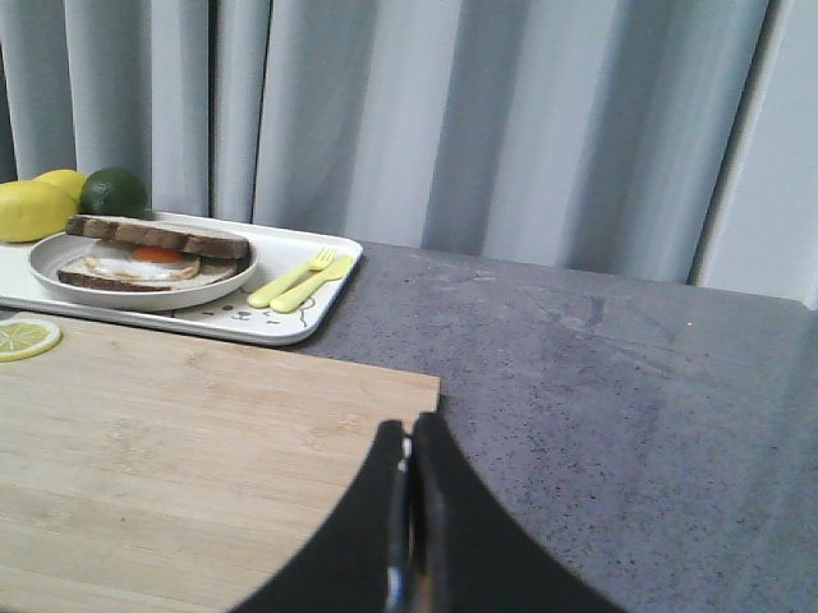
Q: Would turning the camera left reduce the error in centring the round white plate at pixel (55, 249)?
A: Yes.
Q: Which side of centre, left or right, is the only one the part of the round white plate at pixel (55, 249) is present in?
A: Left.
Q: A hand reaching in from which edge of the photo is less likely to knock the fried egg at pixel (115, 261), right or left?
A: Right.
